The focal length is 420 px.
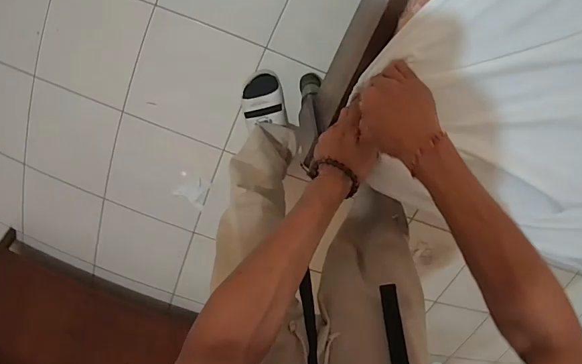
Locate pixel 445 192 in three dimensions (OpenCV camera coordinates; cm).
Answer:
(14.9, 1.1, 38.1)

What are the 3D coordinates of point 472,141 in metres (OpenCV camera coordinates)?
(0.229, -0.049, 0.486)

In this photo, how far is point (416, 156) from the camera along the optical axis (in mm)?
400

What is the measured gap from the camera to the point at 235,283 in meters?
0.370

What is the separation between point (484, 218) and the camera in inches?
13.80

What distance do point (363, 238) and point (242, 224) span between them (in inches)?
9.25

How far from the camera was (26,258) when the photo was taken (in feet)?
4.161

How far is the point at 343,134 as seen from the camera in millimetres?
515

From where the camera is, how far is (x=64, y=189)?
117.1cm

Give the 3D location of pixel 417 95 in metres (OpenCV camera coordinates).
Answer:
(0.135, -0.092, 0.423)

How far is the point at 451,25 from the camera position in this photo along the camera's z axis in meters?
0.427

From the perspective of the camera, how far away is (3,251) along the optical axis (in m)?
1.232

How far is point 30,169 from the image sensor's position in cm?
113.3
